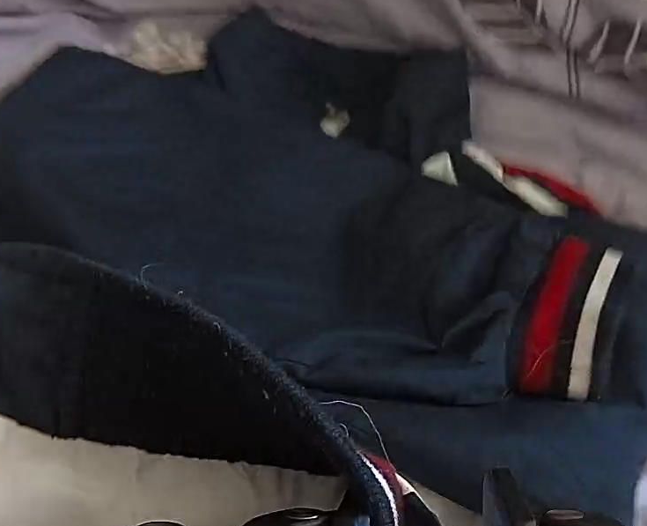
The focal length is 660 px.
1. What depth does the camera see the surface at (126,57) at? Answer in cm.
Looks like 53.0 cm.
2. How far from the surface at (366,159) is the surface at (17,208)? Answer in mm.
Roughly 216 mm in a straight line.
